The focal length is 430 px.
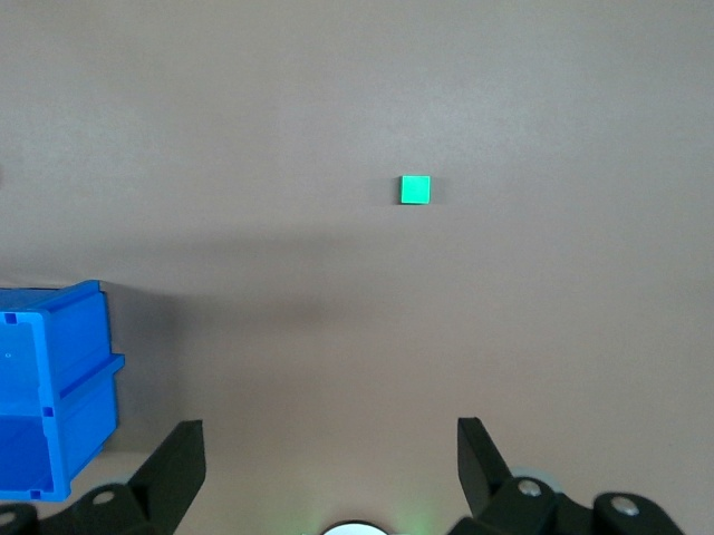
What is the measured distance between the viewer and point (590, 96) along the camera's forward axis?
1.799 feet

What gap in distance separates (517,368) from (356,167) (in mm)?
370

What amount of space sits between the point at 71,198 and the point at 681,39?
0.824 metres

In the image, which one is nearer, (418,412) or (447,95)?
(447,95)

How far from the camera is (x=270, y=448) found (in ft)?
2.203

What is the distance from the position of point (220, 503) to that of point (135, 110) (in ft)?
2.000

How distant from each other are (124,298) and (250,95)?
34.3 centimetres

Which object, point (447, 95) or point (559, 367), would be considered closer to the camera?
point (447, 95)

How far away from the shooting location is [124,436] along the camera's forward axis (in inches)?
26.59

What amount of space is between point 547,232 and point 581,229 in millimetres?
47

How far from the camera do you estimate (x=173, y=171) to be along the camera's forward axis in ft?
1.923

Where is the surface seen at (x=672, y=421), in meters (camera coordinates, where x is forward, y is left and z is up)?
(0.640, -0.467, -0.229)

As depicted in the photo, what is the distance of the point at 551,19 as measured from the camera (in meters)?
0.531

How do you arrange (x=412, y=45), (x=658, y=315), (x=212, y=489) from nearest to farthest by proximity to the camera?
(x=412, y=45), (x=658, y=315), (x=212, y=489)

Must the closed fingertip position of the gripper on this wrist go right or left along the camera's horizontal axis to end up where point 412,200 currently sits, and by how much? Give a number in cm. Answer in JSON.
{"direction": "right", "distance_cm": 7.9}

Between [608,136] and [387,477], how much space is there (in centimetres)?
58.6

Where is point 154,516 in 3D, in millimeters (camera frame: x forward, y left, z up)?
(115, 55, -66)

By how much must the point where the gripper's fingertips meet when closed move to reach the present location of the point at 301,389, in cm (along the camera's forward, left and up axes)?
(48.4, 7.6, -12.1)

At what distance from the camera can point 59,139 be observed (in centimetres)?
58.2

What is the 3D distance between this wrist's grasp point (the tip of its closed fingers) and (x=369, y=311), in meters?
0.456

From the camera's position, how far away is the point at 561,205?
57.9 centimetres

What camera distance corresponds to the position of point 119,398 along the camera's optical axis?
66.2 cm

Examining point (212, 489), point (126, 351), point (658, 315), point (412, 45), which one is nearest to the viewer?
point (412, 45)

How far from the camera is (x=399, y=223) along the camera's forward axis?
59.2 centimetres

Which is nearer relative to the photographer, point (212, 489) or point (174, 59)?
point (174, 59)

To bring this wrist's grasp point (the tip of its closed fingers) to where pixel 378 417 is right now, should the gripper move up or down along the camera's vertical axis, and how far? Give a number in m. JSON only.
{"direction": "down", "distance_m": 0.165}

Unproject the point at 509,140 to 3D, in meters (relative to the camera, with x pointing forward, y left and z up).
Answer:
(0.564, -0.196, 0.168)
